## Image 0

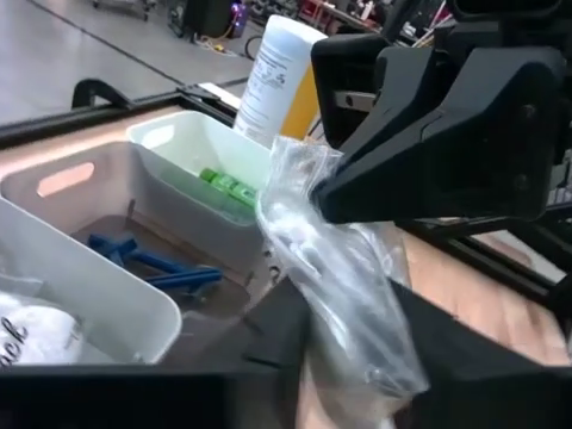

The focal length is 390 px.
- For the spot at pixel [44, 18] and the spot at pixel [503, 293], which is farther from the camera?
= spot at pixel [44, 18]
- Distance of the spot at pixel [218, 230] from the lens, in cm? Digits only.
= 38.4
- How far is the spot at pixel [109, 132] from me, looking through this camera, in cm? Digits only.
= 52.8
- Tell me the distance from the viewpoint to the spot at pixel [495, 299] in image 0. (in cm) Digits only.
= 56.3
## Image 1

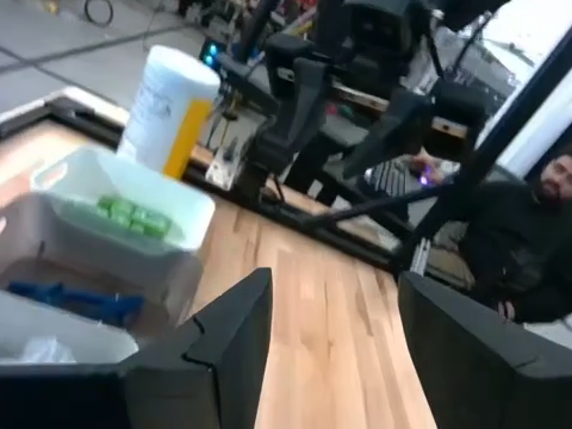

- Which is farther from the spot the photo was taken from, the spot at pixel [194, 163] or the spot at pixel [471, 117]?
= spot at pixel [194, 163]
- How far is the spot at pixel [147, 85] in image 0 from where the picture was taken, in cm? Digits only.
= 291.6
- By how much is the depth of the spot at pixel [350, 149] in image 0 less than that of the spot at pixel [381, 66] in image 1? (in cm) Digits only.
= 17.6
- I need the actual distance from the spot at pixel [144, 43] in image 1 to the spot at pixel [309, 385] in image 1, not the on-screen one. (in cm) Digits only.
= 428.8
